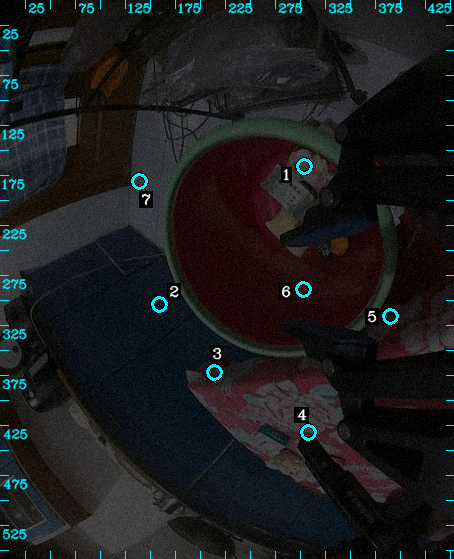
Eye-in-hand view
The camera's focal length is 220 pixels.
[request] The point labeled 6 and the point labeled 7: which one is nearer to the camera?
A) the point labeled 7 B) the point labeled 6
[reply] B
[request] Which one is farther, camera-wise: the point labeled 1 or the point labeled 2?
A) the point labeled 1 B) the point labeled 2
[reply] B
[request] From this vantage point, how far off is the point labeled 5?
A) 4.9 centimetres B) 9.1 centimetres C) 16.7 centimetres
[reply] C
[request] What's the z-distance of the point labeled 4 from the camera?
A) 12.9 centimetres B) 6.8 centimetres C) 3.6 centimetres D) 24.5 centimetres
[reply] D
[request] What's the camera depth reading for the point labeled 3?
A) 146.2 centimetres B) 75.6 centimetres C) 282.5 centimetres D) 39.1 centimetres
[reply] D
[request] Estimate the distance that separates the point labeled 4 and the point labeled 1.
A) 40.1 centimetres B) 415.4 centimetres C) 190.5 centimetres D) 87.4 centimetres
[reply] A
